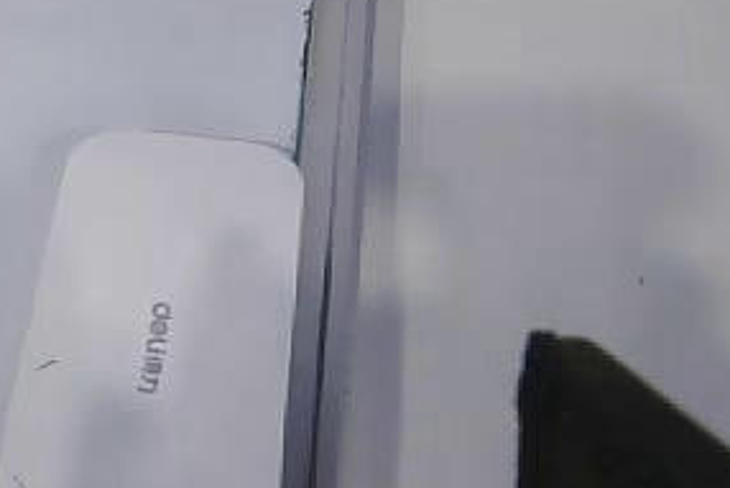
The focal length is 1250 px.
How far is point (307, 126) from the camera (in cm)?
36.1
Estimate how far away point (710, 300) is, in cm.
33.7
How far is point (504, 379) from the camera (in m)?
0.324
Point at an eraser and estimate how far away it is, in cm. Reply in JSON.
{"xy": [146, 399], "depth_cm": 27.9}
